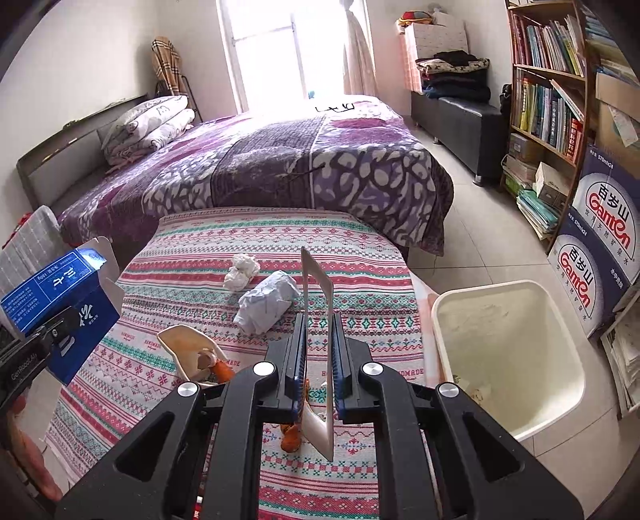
the cream bin at (508, 355) depth from viewpoint - 0.342 m
distance camera to point (381, 217) - 0.513 m
point (162, 122) distance from lens - 1.278 m
point (235, 77) camera depth - 1.929 m
